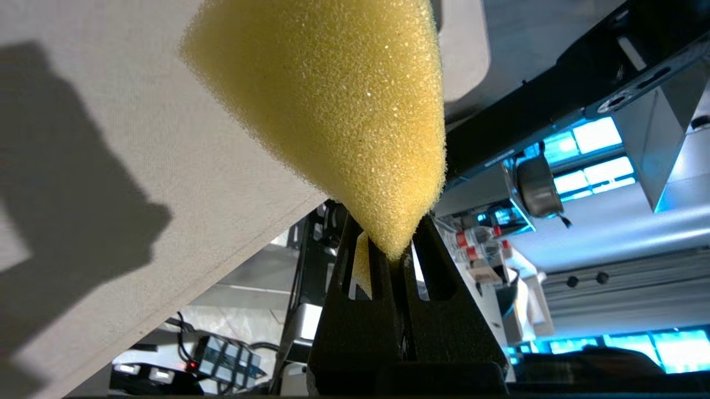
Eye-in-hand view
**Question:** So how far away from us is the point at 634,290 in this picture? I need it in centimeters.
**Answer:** It's 479.0 centimeters away.

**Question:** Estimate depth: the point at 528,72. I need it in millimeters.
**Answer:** It's roughly 1123 millimeters from the lens.

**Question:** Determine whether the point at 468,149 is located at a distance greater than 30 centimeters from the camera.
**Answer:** Yes

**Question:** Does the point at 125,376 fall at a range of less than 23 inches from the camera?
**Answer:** No

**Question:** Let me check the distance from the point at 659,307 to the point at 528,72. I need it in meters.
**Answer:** About 5.143 meters, straight-line.

